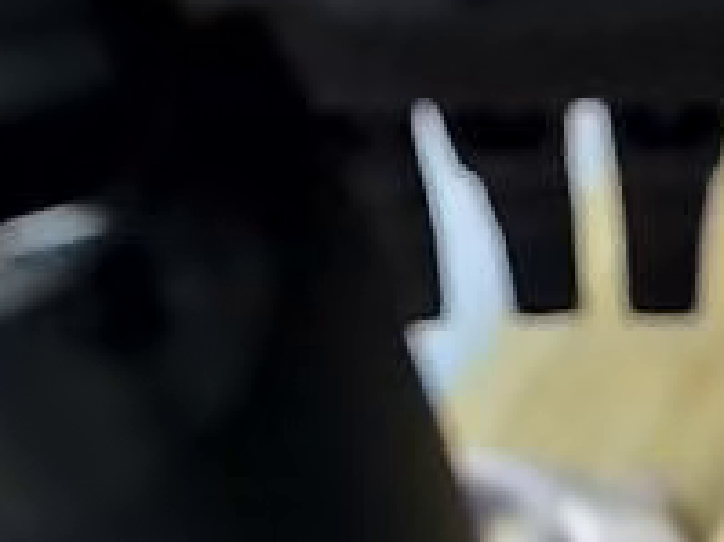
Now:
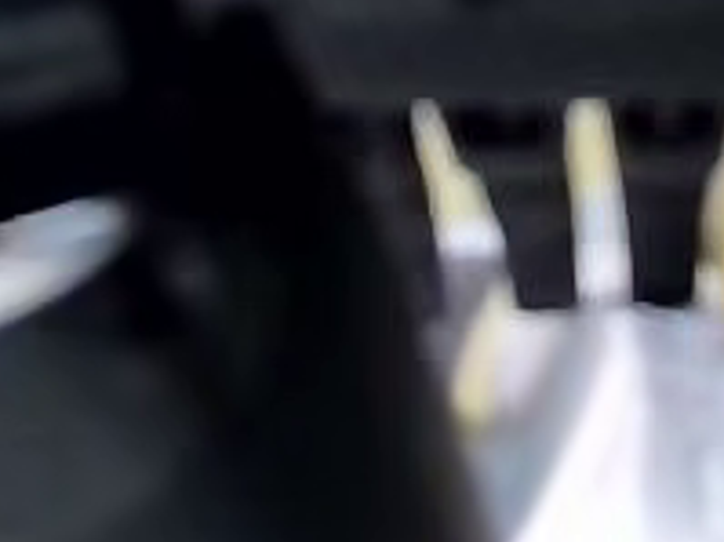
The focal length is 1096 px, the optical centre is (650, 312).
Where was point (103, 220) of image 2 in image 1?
on the gripper
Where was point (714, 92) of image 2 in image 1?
on the gripper
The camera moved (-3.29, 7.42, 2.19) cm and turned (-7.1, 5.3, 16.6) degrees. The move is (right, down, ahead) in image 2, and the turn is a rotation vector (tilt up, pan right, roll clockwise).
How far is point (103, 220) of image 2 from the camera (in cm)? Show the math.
Match in image 1: it moves with the camera, so can't triangulate
Depth by eye ≈ 5.2 cm
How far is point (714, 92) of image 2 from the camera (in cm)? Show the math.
Match in image 1: it moves with the camera, so can't triangulate
Depth by eye ≈ 7.3 cm
